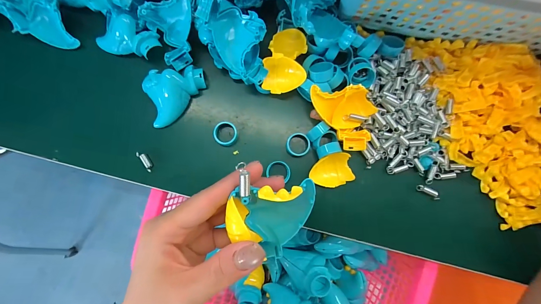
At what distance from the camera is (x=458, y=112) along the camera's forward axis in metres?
0.26

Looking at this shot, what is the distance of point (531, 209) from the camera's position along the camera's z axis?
26.2cm

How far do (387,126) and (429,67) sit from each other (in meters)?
0.08

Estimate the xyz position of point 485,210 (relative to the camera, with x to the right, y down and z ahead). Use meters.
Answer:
(0.235, 0.064, 0.270)

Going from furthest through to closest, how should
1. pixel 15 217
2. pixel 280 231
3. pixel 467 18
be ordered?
pixel 15 217 → pixel 467 18 → pixel 280 231

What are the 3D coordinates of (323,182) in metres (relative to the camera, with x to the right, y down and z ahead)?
(0.056, 0.033, 0.261)

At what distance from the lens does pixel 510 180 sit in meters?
0.26

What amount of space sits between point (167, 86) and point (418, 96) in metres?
0.26

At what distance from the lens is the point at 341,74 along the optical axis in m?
0.26

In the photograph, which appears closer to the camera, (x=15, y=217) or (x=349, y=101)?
(x=349, y=101)

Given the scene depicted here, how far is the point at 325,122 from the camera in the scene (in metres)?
0.25

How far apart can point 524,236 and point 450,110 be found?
6.25 inches

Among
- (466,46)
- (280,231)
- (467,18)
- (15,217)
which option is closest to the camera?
(280,231)

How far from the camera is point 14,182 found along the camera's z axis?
3.313 feet

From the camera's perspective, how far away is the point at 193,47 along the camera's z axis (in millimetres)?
274

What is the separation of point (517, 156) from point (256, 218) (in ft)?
0.92

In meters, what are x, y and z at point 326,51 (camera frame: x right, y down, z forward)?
(0.060, -0.106, 0.261)

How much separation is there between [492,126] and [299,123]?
19.9 cm

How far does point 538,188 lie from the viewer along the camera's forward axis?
0.819ft

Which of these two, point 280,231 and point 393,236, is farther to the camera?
point 393,236

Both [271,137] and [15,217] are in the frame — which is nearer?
[271,137]

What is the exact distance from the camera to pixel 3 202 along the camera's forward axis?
1.01 m

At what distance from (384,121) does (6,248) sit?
1.62m
